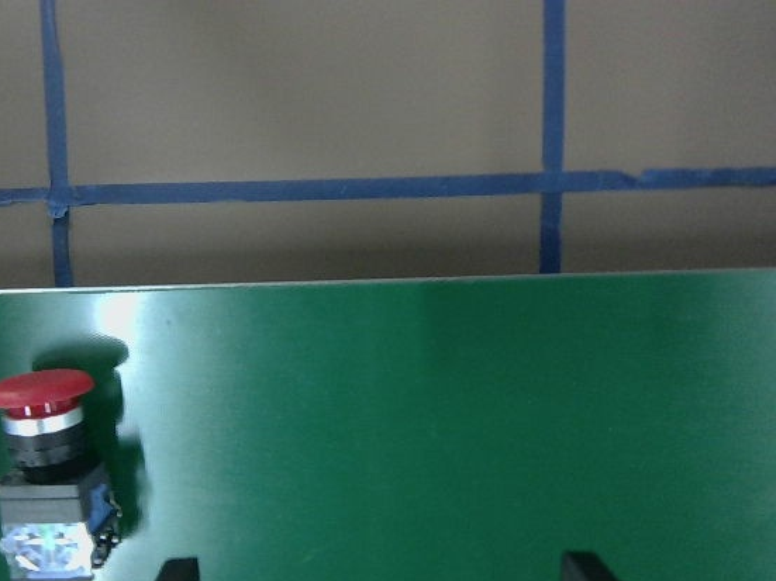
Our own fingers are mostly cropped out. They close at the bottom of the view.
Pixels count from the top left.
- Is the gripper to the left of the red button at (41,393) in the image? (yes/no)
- no
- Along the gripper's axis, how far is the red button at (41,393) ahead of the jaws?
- 8.7 centimeters
